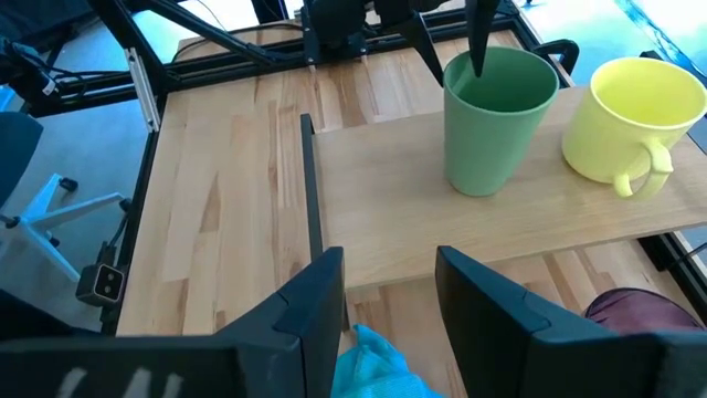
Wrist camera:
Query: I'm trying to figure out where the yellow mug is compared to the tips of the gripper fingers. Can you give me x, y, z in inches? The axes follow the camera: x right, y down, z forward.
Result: (10.1, -4.4, 8.8)
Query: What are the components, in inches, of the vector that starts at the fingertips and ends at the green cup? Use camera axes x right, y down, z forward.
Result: (5.5, -5.1, 8.7)
